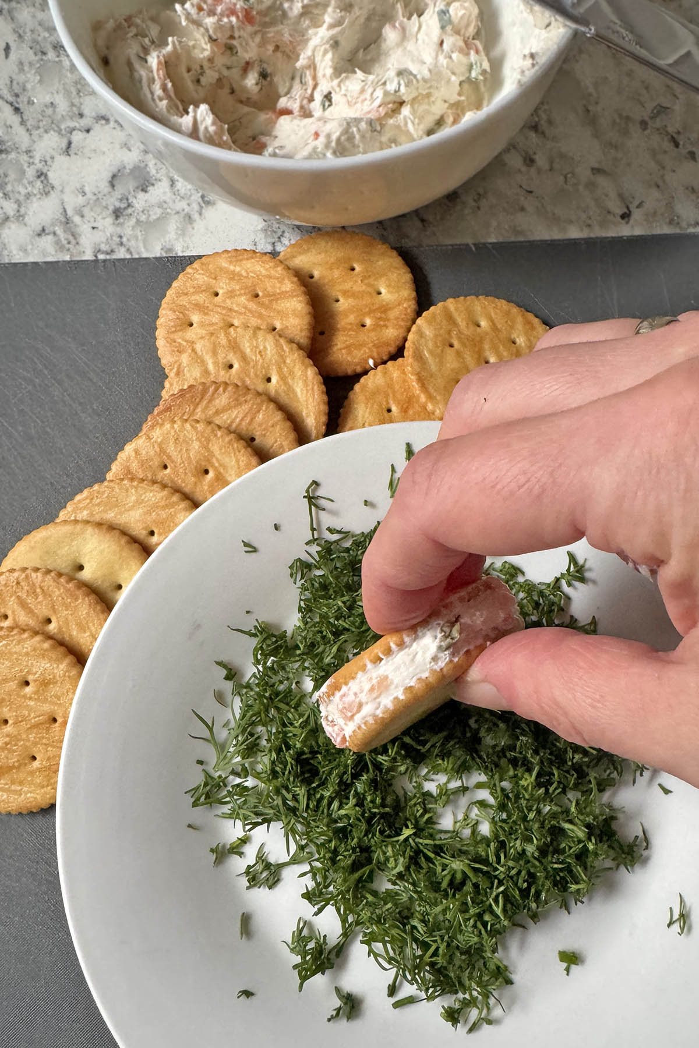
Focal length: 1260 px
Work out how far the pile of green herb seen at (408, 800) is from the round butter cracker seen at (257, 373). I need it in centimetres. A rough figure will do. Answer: The distance of the pile of green herb seen at (408, 800) from the round butter cracker seen at (257, 373) is about 13 cm.
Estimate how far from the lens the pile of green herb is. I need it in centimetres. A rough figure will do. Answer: The pile of green herb sits 31 cm from the camera.
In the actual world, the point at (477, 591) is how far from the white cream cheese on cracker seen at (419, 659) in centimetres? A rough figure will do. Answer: The actual distance between the point at (477, 591) and the white cream cheese on cracker seen at (419, 659) is close to 2 cm.
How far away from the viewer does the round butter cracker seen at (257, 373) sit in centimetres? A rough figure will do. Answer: The round butter cracker seen at (257, 373) sits 36 cm from the camera.
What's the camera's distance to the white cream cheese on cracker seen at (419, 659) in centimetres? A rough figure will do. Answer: From the viewpoint of this photo, the white cream cheese on cracker seen at (419, 659) is 29 cm away.
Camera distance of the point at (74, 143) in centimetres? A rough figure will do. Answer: The camera's distance to the point at (74, 143) comes out to 41 cm.
